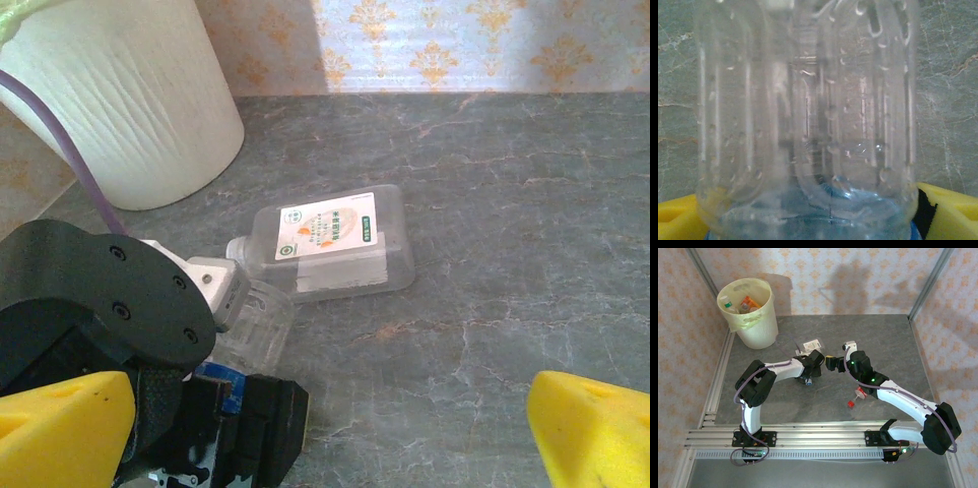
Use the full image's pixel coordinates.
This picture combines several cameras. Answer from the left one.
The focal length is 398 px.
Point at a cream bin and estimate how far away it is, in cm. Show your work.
Pixel: (122, 110)
Edge pixels: (34, 131), (216, 59)
Apparent size = sqrt((216 - 34)^2 + (131 - 59)^2) = 196 px
Actual size ≈ 21.7 cm
Depth = focal length * actual size / apparent size = 398 * 21.7 / 196 = 44.1 cm
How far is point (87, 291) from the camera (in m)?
0.114
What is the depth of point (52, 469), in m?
0.068
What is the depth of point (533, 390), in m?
0.092
